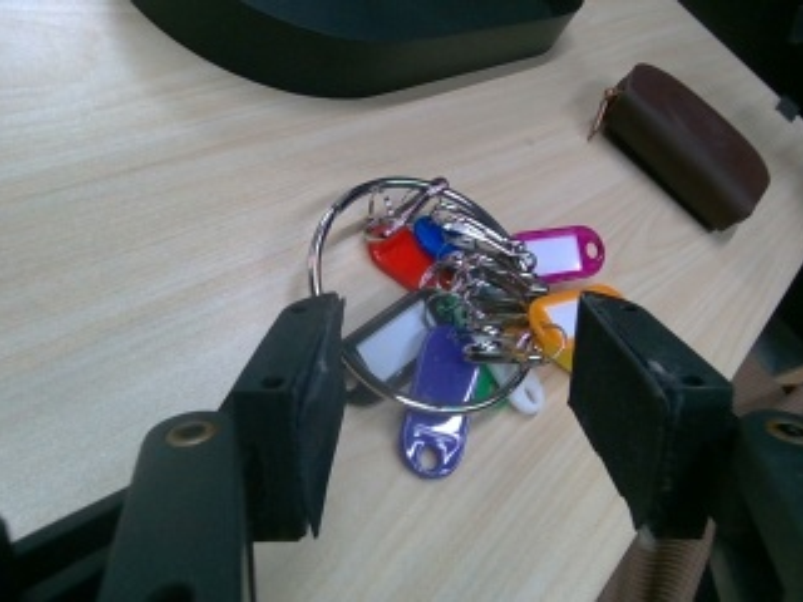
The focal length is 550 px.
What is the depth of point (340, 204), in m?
0.19
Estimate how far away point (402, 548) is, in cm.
14.8
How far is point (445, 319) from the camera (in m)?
0.18
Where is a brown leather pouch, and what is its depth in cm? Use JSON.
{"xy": [673, 134], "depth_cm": 30.0}
